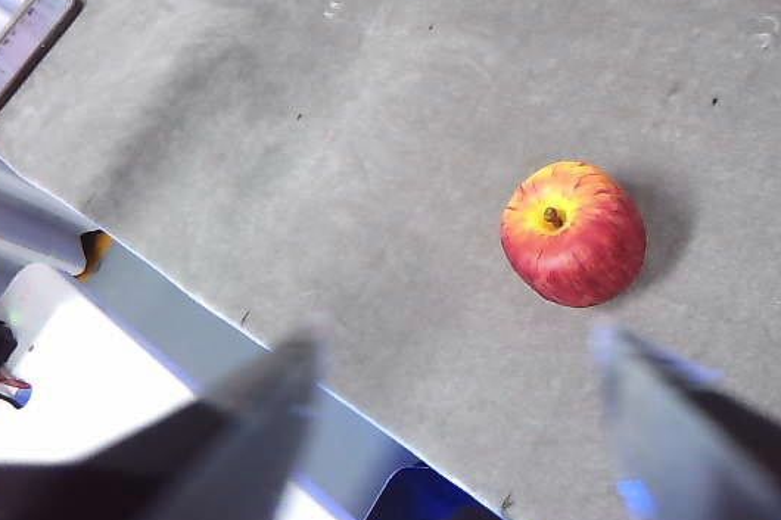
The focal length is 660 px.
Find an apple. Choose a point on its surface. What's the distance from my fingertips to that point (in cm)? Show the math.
Where the fingertips would meet: at (463, 338), depth ≈ 13.4 cm
Apple: at (572, 223), depth ≈ 32.1 cm
Ahead = object depth − fingertip depth = 32.1 − 13.4 = 18.7 cm
Right of the fingertips ≈ 5.3 cm
Down from the fingertips ≈ -2.0 cm
Straight-line distance = √(ahead² + right² + down²) = √(18.7² + 5.3² + (-2.0)²) = 19.5 cm
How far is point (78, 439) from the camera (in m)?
0.47
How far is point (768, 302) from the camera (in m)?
0.33
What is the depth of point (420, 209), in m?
0.44
